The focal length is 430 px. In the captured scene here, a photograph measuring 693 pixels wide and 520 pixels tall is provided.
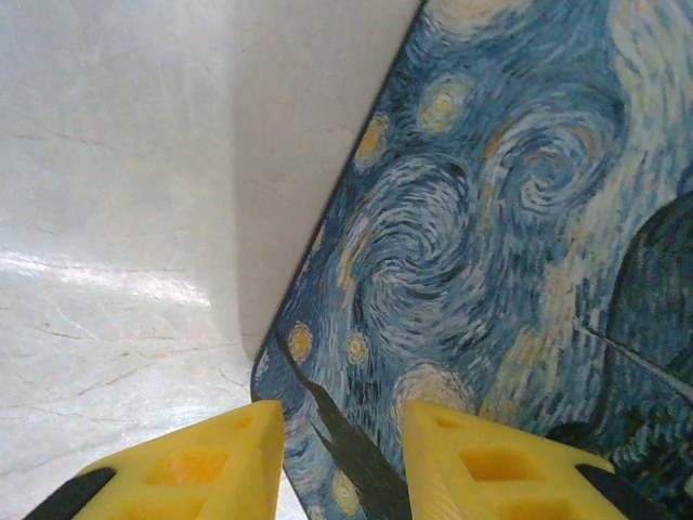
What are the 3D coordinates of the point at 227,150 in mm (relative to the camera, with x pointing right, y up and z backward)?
(-31, 30, -116)

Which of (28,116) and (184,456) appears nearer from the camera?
(184,456)

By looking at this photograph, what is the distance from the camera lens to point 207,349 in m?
0.150

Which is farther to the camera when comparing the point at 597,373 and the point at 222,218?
the point at 222,218

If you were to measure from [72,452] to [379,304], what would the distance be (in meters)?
0.121

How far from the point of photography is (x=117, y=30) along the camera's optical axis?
9.0 centimetres

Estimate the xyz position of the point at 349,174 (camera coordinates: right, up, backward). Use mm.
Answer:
(3, 26, -128)

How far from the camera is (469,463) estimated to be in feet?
0.229

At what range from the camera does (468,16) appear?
9.3 cm

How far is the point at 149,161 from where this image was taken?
0.352 feet

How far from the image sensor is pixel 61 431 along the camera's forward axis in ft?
0.453

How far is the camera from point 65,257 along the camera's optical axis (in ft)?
0.358

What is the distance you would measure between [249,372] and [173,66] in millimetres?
113

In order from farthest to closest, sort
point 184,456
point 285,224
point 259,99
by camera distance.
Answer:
1. point 285,224
2. point 259,99
3. point 184,456

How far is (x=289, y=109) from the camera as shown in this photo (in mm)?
118

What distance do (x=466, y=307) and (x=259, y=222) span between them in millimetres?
70

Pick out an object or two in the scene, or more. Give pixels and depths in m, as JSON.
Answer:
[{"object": "blue tin", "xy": [520, 272], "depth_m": 0.082}]

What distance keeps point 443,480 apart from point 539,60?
76mm
